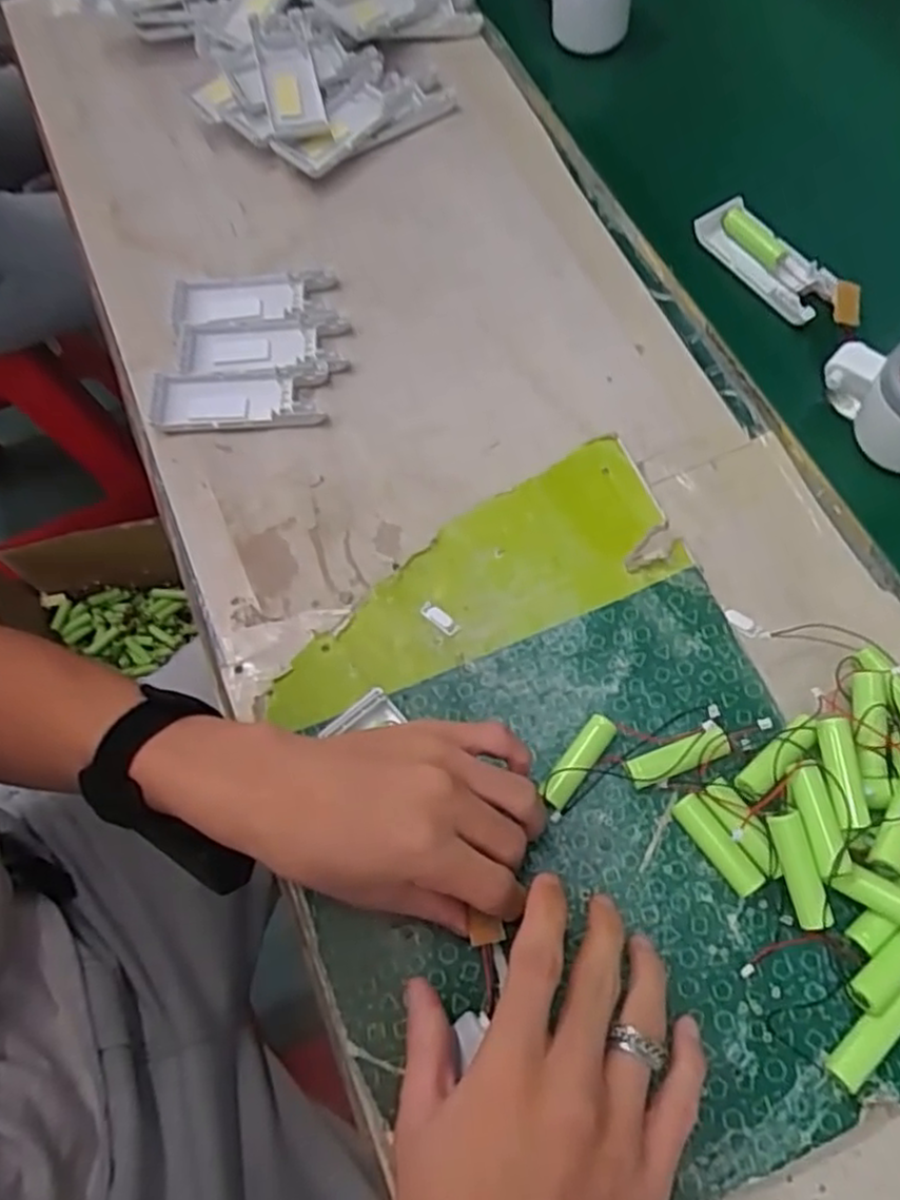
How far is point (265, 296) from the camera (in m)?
0.481
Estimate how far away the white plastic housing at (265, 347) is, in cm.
47.4
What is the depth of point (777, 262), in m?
0.477
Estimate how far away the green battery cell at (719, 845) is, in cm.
34.7
